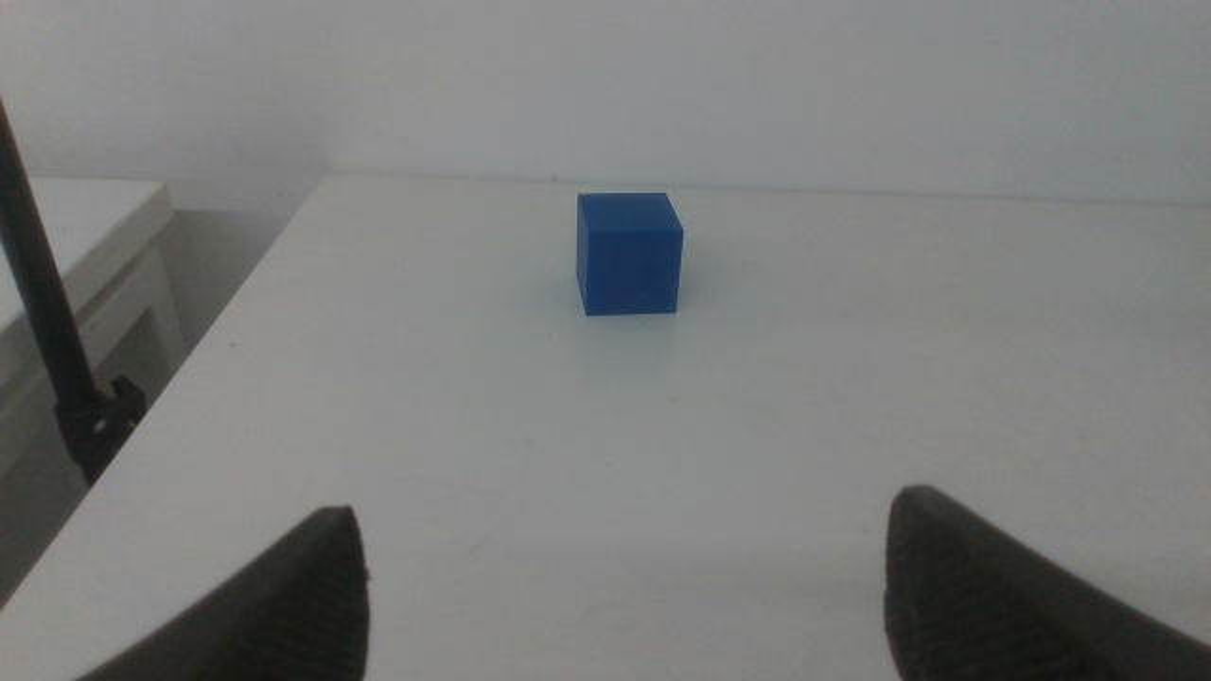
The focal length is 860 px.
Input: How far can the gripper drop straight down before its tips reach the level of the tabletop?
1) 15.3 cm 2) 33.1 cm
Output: 1)
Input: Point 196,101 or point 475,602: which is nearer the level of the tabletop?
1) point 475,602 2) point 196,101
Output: 1)
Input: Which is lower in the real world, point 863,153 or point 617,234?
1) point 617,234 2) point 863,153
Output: 2)
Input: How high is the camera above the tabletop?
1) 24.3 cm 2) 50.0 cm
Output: 1)
